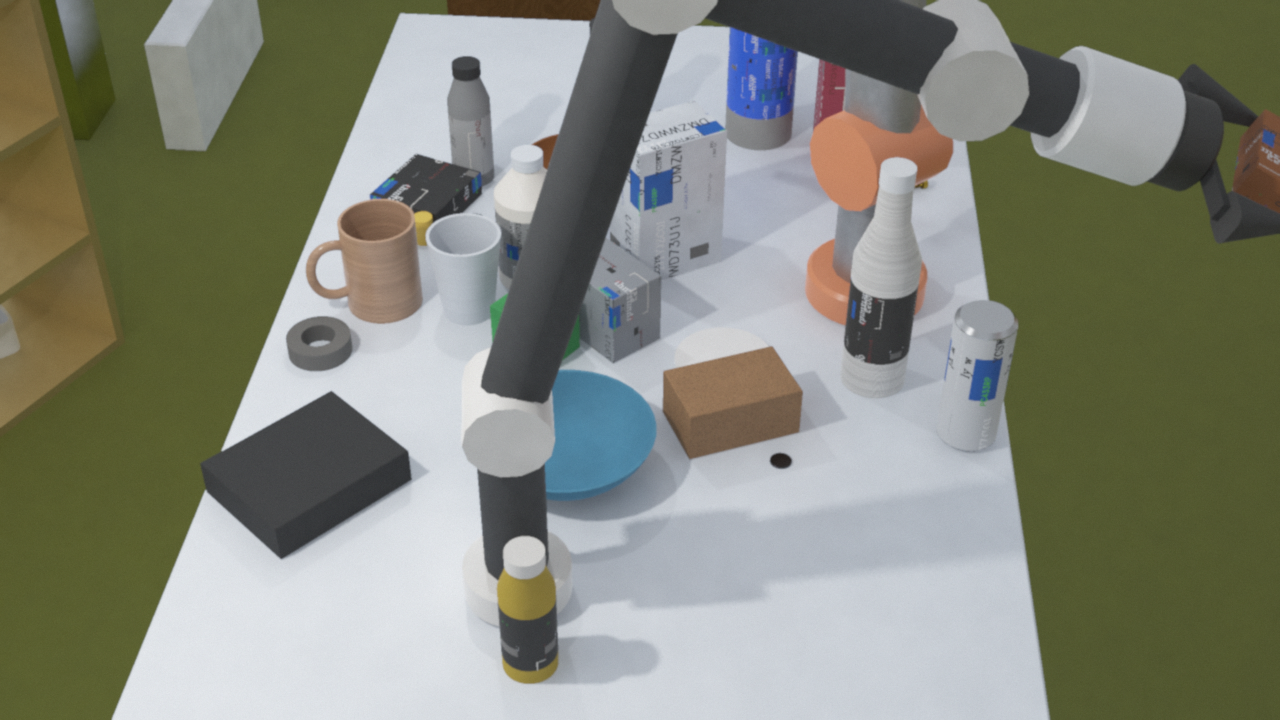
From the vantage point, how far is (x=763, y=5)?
962 millimetres

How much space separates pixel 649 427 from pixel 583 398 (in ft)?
0.266

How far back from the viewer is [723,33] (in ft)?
6.619

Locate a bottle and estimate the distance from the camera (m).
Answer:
[527, 613], 1.174 m

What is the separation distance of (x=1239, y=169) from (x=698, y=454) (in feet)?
1.714

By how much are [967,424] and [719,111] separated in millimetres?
613

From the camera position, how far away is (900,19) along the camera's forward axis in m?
0.993

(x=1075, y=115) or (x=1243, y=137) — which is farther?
(x=1243, y=137)

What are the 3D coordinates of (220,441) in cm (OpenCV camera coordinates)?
(-67.2, 13.0, 258.8)

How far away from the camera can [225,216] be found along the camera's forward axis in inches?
121.09

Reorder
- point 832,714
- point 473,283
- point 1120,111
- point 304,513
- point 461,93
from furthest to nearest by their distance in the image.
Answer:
1. point 461,93
2. point 473,283
3. point 304,513
4. point 832,714
5. point 1120,111

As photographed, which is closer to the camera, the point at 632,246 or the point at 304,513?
the point at 304,513

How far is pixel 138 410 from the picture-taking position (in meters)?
2.645

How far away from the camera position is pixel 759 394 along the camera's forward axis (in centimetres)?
140.9

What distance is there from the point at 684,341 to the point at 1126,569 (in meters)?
1.130

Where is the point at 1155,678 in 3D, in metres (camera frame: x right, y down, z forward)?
(0.710, 0.439, 2.227)

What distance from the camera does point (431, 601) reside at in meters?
1.289

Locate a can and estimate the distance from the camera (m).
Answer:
[976, 375], 1.368 m

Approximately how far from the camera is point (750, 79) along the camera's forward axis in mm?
1754
